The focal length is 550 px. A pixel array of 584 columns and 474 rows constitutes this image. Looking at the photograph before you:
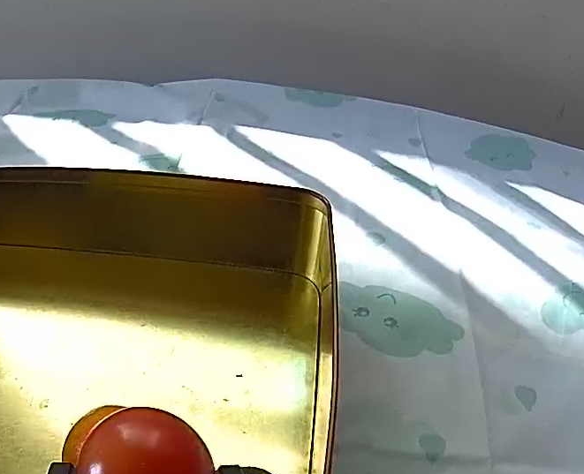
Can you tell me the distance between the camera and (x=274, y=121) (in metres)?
0.409

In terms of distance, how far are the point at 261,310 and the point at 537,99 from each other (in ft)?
1.551

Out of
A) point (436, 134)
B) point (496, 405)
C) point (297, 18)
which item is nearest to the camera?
point (496, 405)

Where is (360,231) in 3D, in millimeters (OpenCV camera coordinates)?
(39, -4, 306)

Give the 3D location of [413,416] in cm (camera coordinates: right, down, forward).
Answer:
(5.1, 6.8, 20.5)

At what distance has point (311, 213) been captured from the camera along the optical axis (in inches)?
9.26

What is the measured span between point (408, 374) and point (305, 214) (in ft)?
0.265

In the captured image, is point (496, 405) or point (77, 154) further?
point (77, 154)

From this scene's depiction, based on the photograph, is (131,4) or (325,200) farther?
(131,4)

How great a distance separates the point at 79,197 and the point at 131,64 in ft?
1.309

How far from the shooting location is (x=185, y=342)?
0.222m

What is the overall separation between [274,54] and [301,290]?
38.9 cm

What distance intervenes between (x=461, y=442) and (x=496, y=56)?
467 mm

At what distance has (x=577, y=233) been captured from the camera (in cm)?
34.5

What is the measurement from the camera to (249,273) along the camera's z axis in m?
0.261

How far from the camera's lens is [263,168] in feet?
1.159

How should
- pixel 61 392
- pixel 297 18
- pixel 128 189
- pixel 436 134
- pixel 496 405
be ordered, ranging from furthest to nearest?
pixel 297 18 → pixel 436 134 → pixel 128 189 → pixel 496 405 → pixel 61 392

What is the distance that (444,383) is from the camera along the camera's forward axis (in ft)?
0.726

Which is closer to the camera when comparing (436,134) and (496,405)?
(496,405)

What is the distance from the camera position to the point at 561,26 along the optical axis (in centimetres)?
50.8

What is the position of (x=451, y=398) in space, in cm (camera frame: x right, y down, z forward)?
(7.0, 6.3, 21.5)

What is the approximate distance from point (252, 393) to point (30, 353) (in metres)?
0.095

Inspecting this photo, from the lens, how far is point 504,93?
22.10 inches
